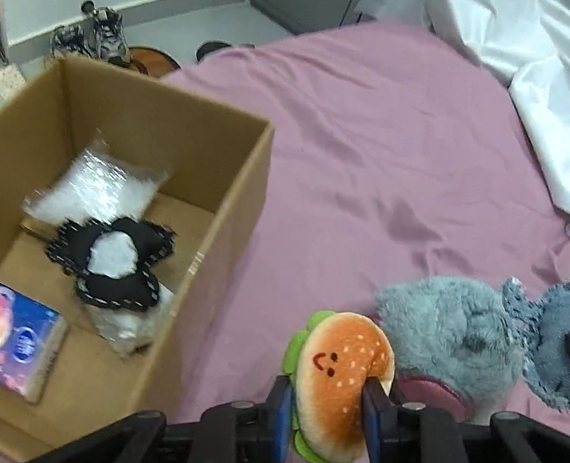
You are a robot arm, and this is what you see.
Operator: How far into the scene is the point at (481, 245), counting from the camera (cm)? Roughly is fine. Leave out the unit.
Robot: 32
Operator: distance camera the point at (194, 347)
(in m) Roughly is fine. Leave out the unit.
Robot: 0.20
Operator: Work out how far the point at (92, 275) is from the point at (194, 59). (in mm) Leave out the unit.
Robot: 1080
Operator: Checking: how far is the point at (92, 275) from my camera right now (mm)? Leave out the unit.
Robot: 197
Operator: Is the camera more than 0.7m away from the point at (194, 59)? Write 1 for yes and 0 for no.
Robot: 1
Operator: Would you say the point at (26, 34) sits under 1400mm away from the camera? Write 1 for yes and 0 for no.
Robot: 1
